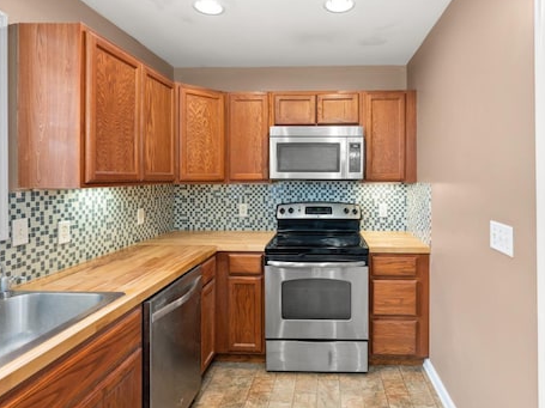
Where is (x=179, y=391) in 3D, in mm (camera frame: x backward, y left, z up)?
(-2107, 494, -998)

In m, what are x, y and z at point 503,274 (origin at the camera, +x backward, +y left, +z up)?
(-1.55, -0.96, -0.29)

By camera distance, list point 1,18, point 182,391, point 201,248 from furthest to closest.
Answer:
point 201,248, point 182,391, point 1,18

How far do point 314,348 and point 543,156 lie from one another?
201 cm

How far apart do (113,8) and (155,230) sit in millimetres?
1695

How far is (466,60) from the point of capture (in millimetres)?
1869

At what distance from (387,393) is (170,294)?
1562 mm

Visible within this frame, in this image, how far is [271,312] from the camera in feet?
9.16

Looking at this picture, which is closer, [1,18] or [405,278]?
[1,18]

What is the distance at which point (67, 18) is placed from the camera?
6.74 ft

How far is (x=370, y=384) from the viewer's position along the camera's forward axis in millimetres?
2605

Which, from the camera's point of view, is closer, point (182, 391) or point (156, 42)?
point (182, 391)

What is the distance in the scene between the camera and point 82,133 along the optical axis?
1.76 metres

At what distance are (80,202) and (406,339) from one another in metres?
2.37

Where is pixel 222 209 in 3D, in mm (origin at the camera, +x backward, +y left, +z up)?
(-3532, 457, -50)

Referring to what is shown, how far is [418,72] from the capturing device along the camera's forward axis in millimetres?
2857

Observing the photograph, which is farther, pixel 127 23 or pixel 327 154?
pixel 327 154

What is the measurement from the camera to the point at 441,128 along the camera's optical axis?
233 cm

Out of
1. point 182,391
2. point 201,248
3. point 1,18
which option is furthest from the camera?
point 201,248

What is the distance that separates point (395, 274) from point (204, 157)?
1.73m

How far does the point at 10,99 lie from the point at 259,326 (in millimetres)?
2067

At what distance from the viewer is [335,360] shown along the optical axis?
8.97 feet

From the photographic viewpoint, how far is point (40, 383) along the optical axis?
1.15 meters
